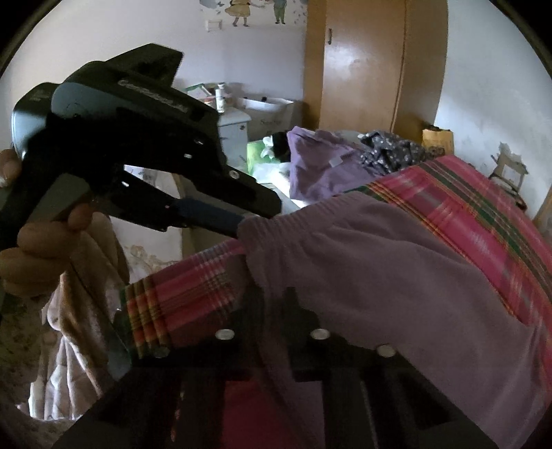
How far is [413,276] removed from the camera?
5.18 inches

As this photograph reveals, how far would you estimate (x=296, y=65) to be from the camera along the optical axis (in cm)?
117.2

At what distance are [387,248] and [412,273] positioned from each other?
0.091 ft

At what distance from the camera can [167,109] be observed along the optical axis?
0.062 metres

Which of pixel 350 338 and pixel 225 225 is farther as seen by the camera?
pixel 225 225

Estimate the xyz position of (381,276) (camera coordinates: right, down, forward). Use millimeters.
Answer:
(73, 27, 132)

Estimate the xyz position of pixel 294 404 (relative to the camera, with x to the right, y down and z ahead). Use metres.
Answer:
(0.011, 0.094, 0.092)

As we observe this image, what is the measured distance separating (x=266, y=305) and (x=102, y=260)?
53.9 centimetres

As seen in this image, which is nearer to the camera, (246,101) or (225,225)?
(225,225)

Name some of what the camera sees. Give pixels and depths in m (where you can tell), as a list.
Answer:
- tall wooden wardrobe (366,62)
- white cabinet (235,128): 0.893 m

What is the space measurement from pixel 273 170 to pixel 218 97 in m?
0.858

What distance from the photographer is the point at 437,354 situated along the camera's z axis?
0.314 feet

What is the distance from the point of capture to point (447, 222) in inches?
8.06

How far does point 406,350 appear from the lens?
10.1 cm

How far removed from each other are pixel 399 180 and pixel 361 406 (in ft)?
0.984

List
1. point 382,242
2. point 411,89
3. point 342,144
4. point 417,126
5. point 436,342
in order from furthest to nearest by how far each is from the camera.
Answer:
point 417,126 → point 411,89 → point 342,144 → point 382,242 → point 436,342

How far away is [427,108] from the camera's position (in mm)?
884

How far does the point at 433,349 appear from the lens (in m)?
0.098
